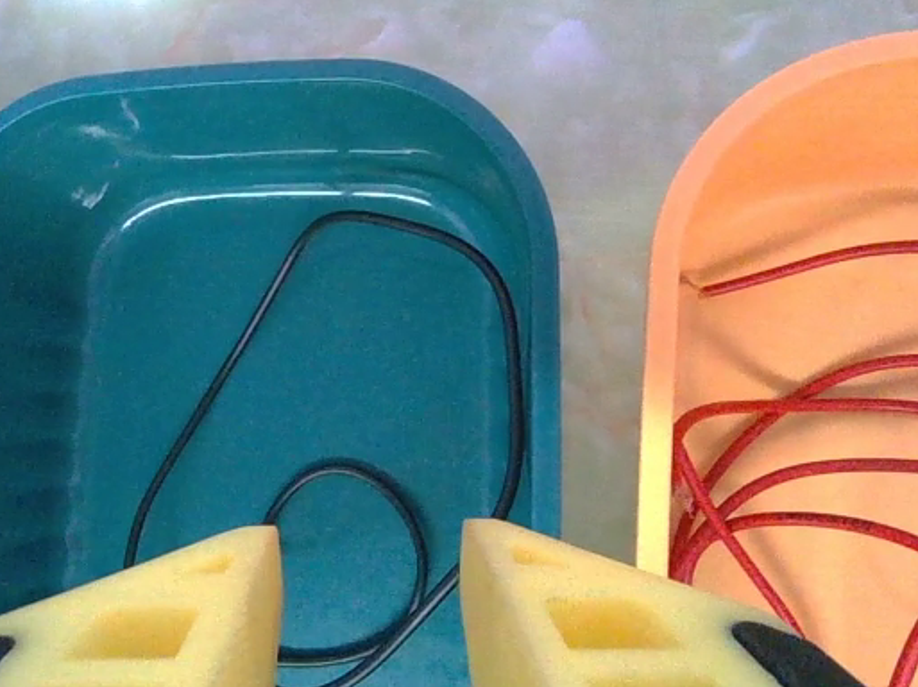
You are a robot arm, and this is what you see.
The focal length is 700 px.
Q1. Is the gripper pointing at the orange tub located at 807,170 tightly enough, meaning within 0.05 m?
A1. no

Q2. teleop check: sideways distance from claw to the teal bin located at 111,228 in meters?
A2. left: 0.084

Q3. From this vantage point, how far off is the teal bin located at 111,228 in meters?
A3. 0.233

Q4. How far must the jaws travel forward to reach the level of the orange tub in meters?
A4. 0.101

